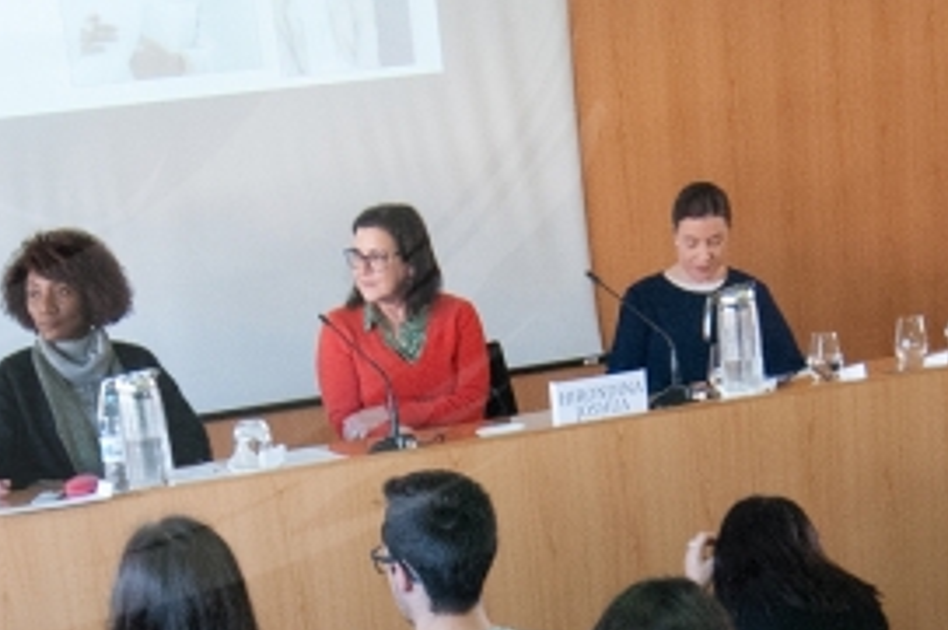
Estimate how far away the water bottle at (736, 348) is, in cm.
318.4
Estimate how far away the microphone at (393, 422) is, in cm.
290.2
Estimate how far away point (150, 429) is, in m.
2.760
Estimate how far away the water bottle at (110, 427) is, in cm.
279.7
